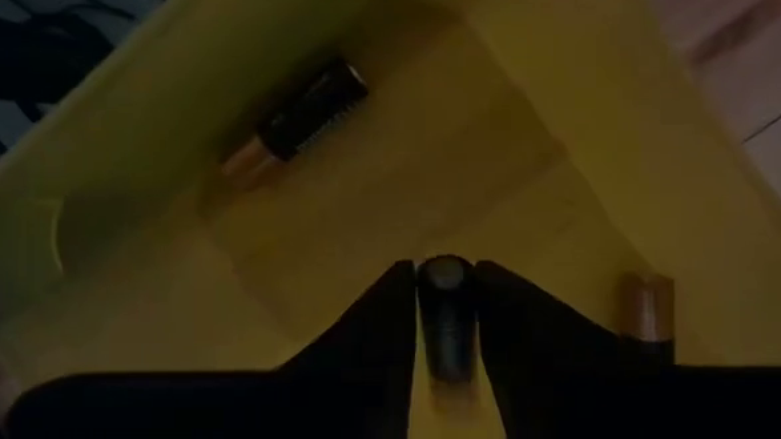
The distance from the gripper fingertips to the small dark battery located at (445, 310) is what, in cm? The gap between the jaw tips and the small dark battery located at (445, 310) is about 0.9 centimetres.
